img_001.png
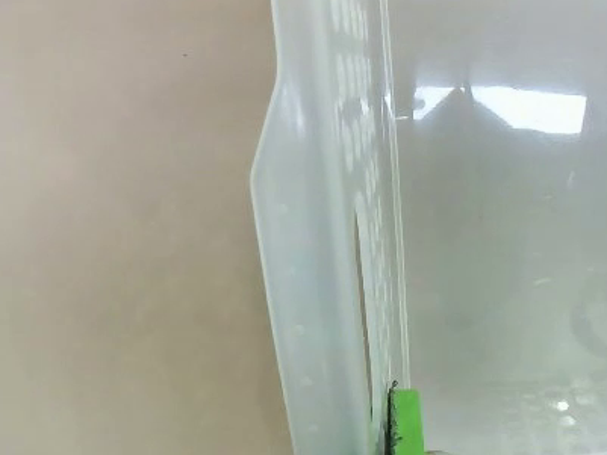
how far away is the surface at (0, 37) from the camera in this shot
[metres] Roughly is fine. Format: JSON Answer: {"answer_m": 0.18}
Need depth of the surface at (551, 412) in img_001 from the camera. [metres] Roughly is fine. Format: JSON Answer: {"answer_m": 0.19}
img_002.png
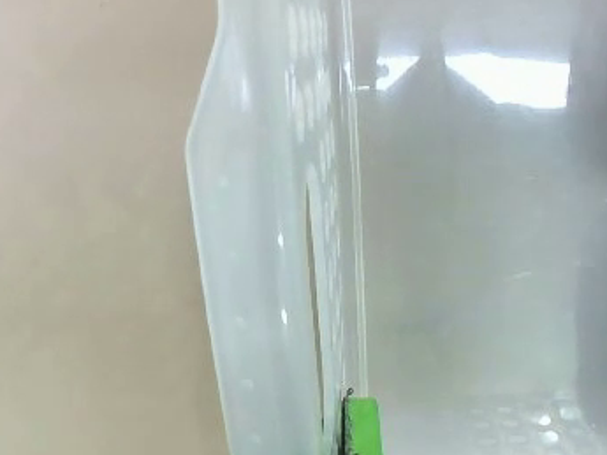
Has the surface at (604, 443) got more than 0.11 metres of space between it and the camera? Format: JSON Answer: {"answer": true}
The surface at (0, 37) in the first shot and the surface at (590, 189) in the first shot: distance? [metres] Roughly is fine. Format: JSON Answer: {"answer_m": 0.21}
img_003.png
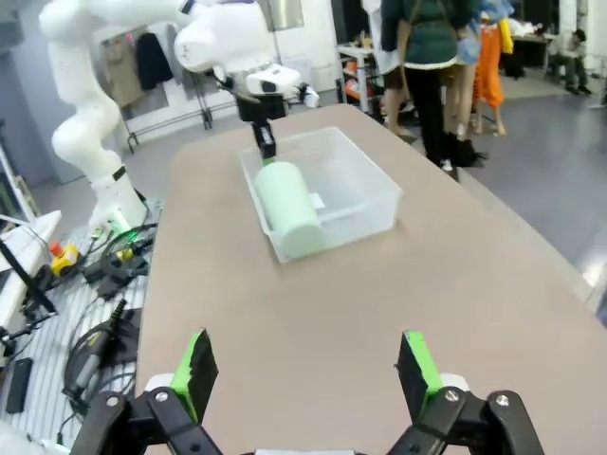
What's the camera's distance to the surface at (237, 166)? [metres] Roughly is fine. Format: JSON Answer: {"answer_m": 0.83}
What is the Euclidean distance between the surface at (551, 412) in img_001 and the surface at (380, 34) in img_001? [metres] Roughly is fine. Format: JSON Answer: {"answer_m": 0.16}
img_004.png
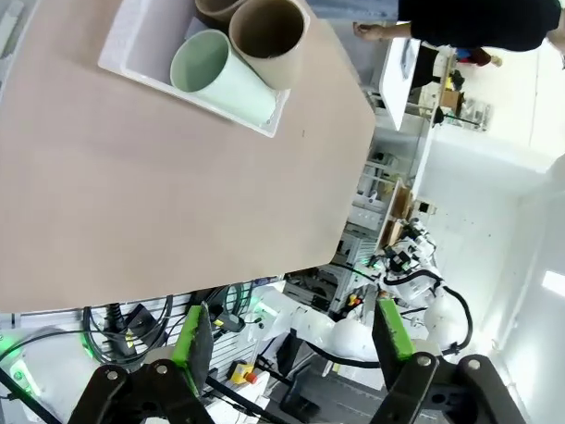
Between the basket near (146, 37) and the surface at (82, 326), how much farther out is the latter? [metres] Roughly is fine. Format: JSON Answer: {"answer_m": 0.17}
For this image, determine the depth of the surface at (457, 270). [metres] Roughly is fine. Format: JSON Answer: {"answer_m": 4.66}
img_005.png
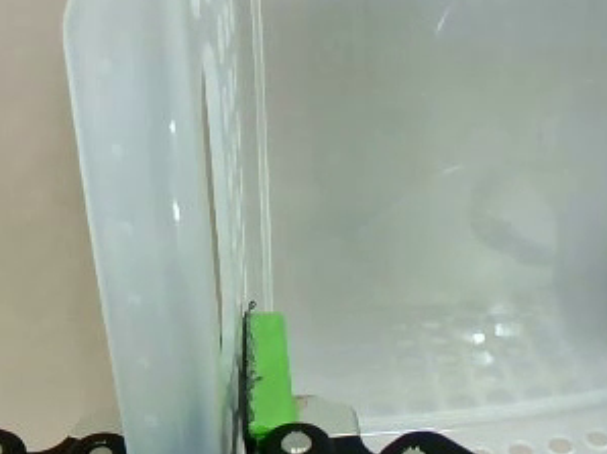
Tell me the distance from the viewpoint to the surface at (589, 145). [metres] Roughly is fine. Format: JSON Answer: {"answer_m": 0.18}
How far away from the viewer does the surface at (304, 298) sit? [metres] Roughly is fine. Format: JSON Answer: {"answer_m": 0.20}
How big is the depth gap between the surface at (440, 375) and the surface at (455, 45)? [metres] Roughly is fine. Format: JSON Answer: {"answer_m": 0.04}
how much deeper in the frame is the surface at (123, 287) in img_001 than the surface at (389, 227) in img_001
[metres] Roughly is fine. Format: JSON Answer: {"answer_m": 0.03}
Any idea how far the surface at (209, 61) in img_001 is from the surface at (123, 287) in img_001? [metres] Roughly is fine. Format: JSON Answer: {"answer_m": 0.09}
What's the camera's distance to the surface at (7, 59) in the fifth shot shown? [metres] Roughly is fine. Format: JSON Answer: {"answer_m": 0.16}
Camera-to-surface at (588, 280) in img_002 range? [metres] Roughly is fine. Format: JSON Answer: {"answer_m": 0.19}
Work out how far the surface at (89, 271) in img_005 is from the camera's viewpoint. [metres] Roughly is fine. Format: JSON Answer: {"answer_m": 0.19}
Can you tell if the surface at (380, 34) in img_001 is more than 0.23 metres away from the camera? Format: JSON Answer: {"answer": false}
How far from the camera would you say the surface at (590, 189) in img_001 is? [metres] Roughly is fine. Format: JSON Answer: {"answer_m": 0.15}
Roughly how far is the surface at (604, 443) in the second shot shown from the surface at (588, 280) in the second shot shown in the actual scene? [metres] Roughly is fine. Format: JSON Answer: {"answer_m": 0.06}
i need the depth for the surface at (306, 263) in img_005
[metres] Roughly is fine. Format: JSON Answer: {"answer_m": 0.19}
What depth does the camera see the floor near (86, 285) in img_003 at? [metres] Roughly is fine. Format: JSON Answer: {"answer_m": 0.79}
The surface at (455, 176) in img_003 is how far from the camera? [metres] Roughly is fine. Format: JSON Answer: {"answer_m": 2.17}
